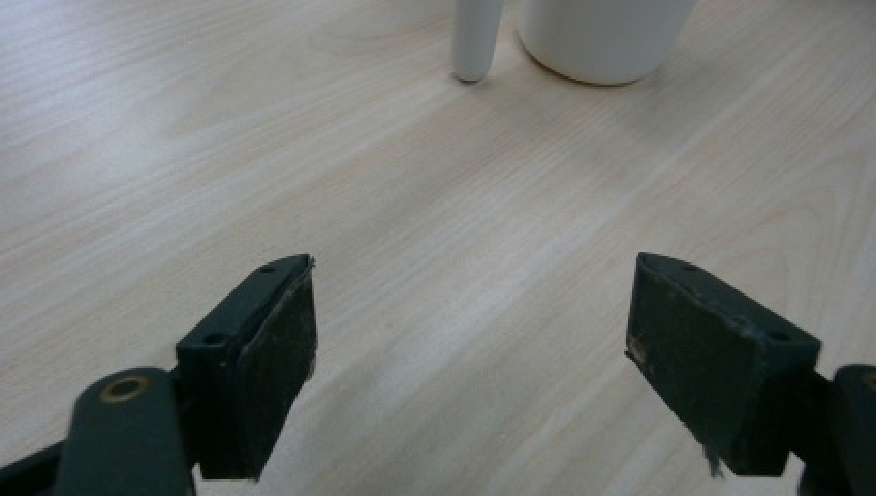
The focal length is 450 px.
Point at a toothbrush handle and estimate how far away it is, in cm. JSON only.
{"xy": [478, 46], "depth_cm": 17.9}
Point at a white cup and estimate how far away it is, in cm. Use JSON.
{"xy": [600, 40], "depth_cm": 18.2}
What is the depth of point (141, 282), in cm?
13.5
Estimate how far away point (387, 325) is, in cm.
13.3
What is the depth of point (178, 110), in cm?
17.6
